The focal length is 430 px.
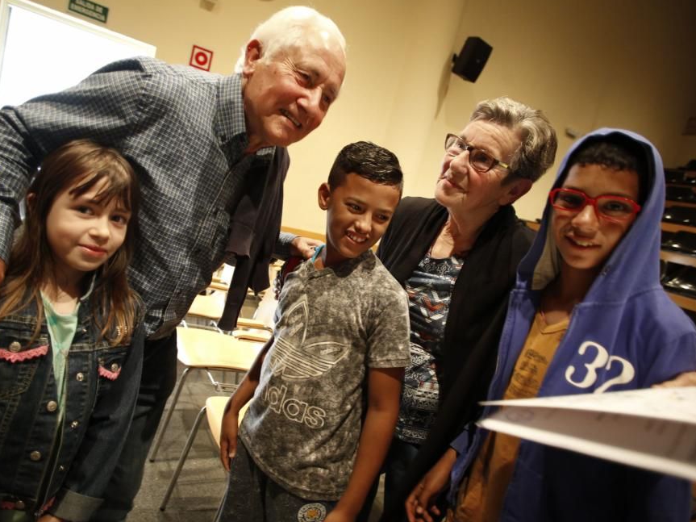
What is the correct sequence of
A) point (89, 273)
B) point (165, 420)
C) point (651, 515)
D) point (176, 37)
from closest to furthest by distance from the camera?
point (651, 515), point (89, 273), point (165, 420), point (176, 37)

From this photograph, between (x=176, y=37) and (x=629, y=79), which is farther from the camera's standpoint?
(x=629, y=79)

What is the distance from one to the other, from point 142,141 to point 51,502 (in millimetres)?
900

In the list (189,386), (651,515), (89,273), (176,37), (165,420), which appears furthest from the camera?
(176,37)

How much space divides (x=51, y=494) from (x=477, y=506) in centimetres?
104

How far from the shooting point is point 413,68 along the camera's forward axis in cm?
551

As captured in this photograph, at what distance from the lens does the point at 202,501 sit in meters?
2.32

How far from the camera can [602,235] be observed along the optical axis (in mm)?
951

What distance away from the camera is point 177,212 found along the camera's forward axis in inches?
43.2

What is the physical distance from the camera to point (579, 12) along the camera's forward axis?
22.6 feet

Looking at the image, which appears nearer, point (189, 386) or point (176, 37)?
point (189, 386)

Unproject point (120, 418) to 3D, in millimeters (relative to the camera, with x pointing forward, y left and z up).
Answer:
(1066, 577, -399)

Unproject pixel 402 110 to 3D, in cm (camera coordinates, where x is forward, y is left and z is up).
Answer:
(553, -68, 192)

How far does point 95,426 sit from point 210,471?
1775mm

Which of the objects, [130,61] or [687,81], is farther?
[687,81]

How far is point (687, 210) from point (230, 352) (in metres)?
8.20

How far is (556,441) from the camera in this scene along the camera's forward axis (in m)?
0.40

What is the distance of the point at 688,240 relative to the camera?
6.56m

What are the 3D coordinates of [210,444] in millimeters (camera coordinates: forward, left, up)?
(2848, 927, -1235)

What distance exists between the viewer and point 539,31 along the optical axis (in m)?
6.61

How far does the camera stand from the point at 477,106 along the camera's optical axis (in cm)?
147

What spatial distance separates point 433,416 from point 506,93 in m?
6.35

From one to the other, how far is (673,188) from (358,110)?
7.42 meters
